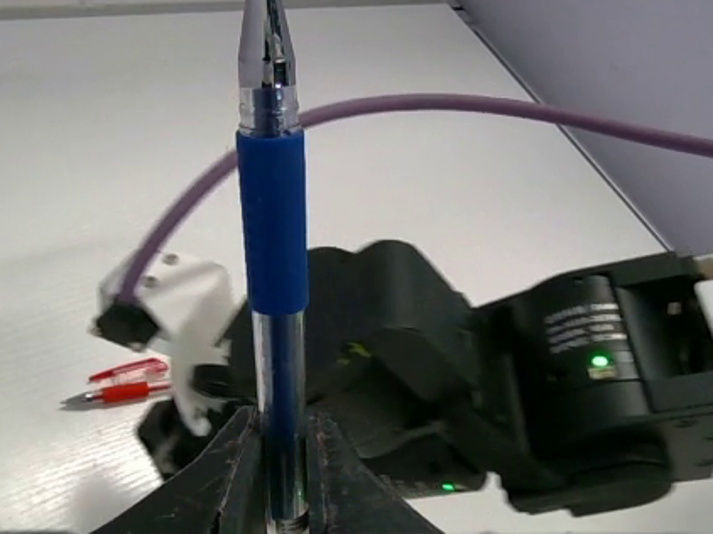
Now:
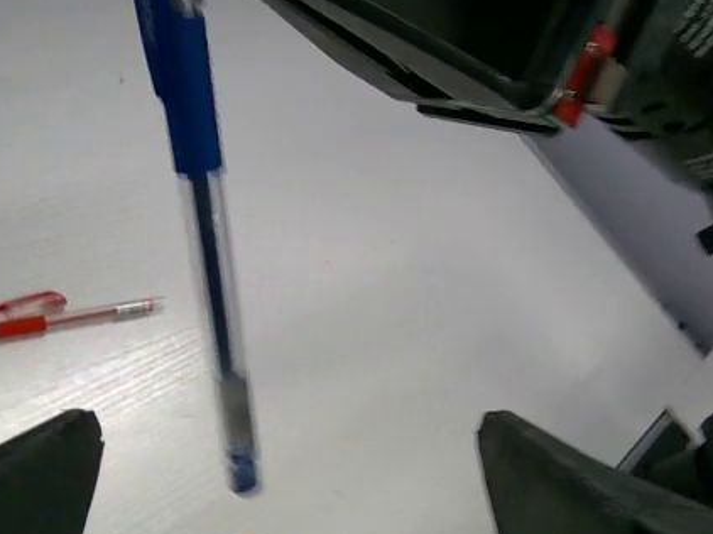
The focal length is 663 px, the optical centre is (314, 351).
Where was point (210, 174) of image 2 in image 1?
moved
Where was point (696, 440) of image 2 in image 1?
out of view
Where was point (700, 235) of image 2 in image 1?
moved
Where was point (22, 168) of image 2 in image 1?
[134, 241]
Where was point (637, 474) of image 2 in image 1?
out of view
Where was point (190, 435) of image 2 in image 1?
hidden
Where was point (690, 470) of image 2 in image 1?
out of view
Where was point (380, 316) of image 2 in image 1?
hidden
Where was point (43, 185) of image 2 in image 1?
hidden
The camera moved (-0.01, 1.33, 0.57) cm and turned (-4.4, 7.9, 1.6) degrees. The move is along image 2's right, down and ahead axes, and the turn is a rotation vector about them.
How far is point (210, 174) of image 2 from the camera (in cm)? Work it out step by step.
In image 1: it moved, so can't triangulate
Depth by eye ≈ 12.6 cm
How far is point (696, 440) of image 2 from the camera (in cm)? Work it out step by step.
In image 1: out of view, so can't triangulate
Depth by eye ≈ 65.6 cm
